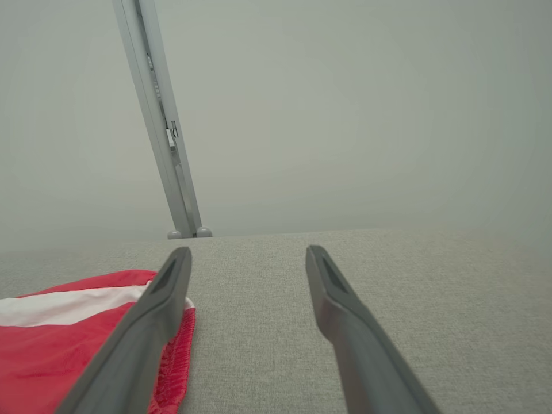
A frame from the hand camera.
Out of the garment near (21, 344) and the spot at (503, 100), closest to the camera is the garment near (21, 344).
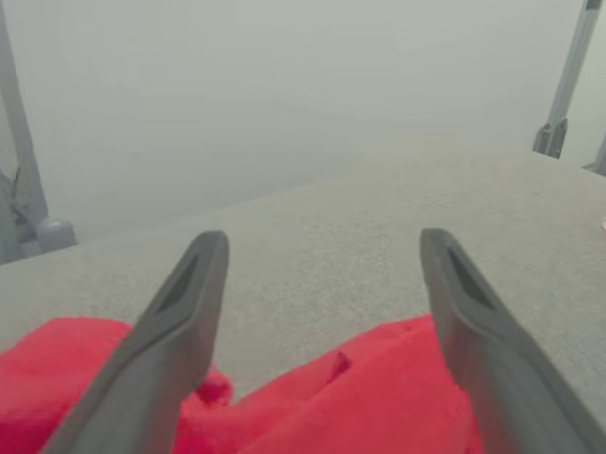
Out of the spot at (294, 301) and the red shorts near (312, 443), closest to the camera is the red shorts near (312, 443).
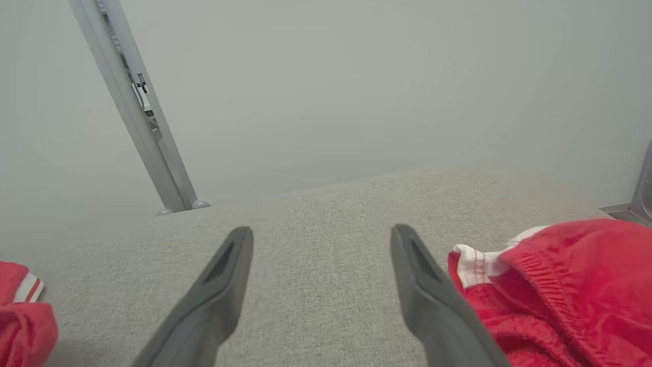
Out of the spot at (621, 273) and the spot at (102, 275), closest to the camera is the spot at (621, 273).
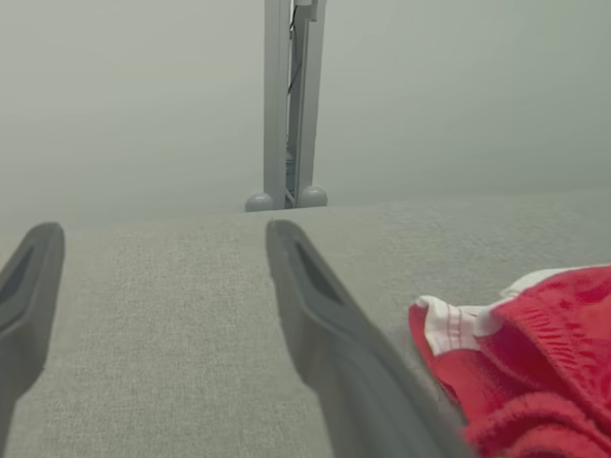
Out of the spot at (327, 32) and the spot at (80, 274), closest to the camera is the spot at (80, 274).
